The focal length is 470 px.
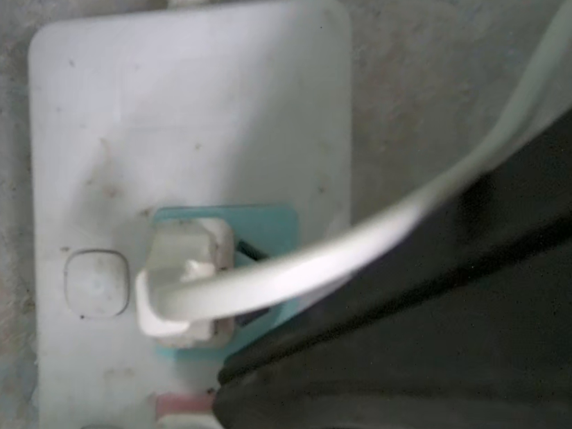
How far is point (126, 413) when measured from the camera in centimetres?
10.7

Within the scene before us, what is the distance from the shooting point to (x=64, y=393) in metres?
0.107

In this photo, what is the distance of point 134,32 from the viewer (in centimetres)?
11.1

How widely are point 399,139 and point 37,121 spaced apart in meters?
0.097

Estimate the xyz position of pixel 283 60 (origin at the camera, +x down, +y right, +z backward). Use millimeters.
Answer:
(-32, -2, -111)

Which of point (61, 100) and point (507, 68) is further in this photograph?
point (507, 68)

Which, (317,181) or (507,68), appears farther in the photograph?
(507,68)

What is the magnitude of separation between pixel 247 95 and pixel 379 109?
0.147 feet

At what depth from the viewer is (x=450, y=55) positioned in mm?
141

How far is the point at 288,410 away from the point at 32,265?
9.9 centimetres

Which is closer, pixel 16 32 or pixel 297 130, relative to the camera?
pixel 297 130

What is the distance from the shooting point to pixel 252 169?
0.360 feet

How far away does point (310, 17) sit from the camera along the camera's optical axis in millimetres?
112

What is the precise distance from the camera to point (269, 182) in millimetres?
110

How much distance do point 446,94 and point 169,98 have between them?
76 millimetres

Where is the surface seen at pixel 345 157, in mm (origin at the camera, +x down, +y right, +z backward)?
(-11, 12, -111)

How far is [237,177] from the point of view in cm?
10.9

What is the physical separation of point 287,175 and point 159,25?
0.148ft

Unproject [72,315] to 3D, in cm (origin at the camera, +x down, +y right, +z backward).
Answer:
(2.4, -5.4, -10.7)

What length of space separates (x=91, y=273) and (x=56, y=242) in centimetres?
1.2

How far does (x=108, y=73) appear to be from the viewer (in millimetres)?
110
